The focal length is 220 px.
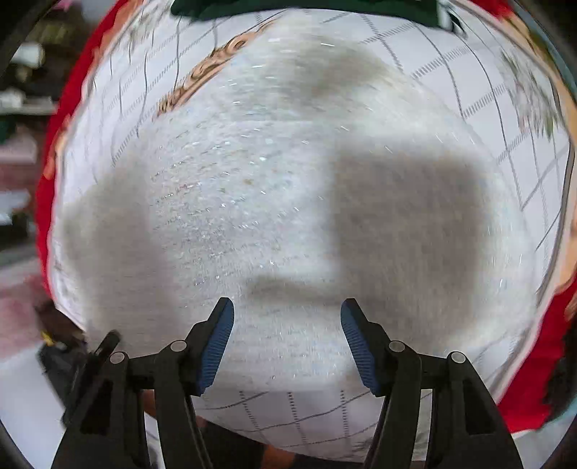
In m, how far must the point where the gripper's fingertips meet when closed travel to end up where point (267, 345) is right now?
0.088

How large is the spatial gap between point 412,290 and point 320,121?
15.2 centimetres

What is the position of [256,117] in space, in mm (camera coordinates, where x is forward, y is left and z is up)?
(172, 27, 113)

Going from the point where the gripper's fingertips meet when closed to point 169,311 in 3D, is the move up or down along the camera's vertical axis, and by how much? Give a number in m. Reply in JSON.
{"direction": "down", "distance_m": 0.037}

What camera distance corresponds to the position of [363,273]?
0.539 feet

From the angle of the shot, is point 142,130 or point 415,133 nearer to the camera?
point 415,133

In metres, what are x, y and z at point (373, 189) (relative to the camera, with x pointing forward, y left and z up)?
(0.154, -0.065, 0.042)

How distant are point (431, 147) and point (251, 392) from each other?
0.291 meters

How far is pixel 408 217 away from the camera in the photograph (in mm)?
149

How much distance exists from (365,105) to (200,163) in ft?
0.510

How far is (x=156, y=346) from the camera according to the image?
23.0 cm

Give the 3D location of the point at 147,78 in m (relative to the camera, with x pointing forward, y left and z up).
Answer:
(0.197, 0.194, 0.232)

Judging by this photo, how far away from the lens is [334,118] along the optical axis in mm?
154

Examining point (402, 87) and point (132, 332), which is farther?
point (132, 332)

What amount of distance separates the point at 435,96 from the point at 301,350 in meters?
0.258

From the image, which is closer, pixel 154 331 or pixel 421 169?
pixel 421 169

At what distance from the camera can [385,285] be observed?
0.526 feet

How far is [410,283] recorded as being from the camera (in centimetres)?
15.4

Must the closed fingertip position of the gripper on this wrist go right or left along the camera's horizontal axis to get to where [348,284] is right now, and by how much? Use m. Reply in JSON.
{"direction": "right", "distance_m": 0.047}

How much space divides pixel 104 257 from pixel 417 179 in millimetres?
382

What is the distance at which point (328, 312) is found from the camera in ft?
0.580

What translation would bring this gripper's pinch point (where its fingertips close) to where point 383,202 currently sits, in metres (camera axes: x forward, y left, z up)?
(0.024, -0.070, 0.068)

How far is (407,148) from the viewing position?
0.142 meters

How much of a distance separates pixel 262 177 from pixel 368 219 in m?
0.091

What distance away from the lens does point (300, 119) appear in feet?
0.531
